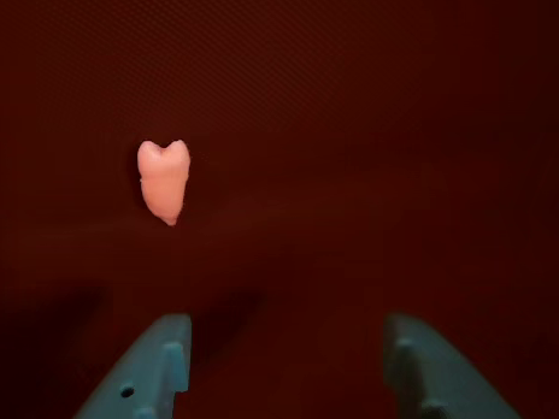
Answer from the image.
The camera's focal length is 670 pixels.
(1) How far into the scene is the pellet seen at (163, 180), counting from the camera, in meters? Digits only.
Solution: 0.167
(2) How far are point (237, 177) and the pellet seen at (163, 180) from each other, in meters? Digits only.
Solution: 0.026
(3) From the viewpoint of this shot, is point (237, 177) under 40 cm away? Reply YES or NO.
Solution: YES.
